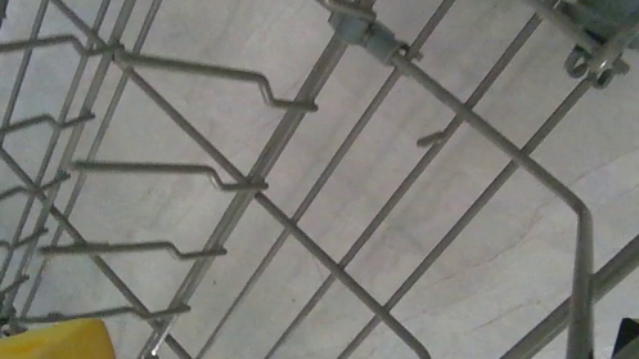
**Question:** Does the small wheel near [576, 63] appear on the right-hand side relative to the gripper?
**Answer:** Yes.

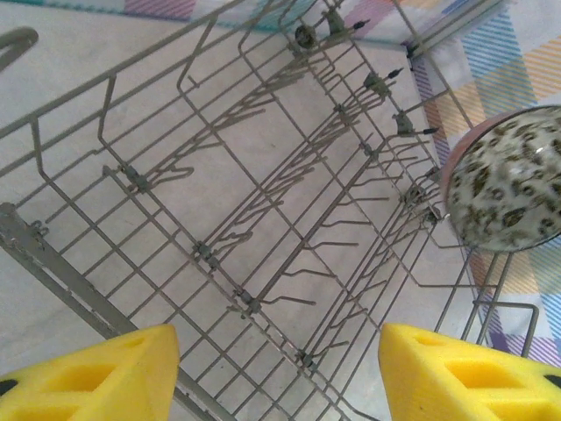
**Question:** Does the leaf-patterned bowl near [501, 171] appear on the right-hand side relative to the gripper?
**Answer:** Yes.

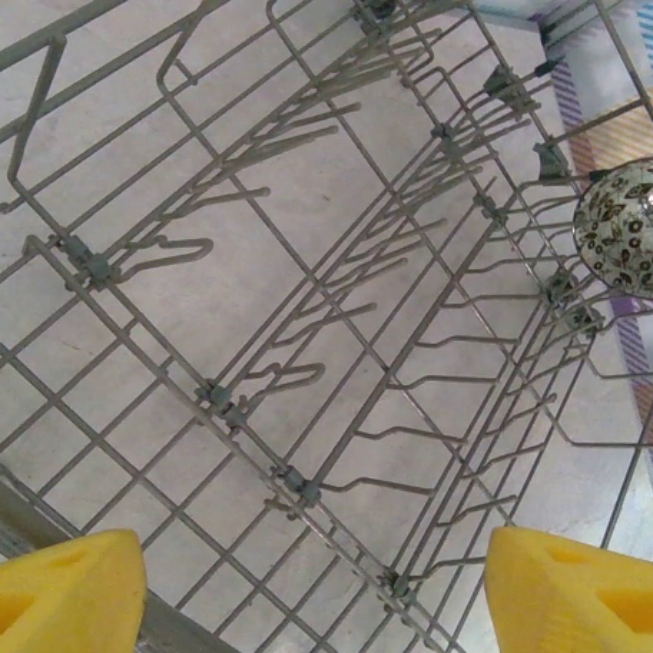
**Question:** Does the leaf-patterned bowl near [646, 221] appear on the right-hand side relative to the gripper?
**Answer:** Yes.

